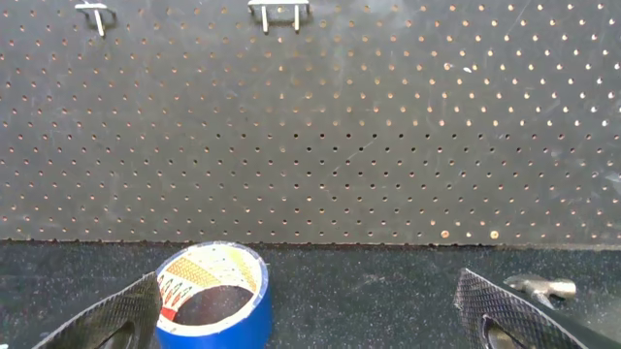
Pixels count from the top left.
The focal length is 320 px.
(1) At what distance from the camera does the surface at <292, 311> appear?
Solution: 27.1 centimetres or so.
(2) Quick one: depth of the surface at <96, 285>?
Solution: 30.0 centimetres from the camera.
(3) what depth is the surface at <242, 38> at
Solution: 28.4 centimetres.
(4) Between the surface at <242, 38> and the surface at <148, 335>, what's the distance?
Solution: Just about 25.8 centimetres.
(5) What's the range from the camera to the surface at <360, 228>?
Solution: Its depth is about 33.2 centimetres.
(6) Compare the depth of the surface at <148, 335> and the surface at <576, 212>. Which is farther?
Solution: The farther one is the surface at <576, 212>.
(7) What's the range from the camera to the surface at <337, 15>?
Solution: It's about 27.5 centimetres away.
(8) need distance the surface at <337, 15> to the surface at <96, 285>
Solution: I get 33.4 centimetres.
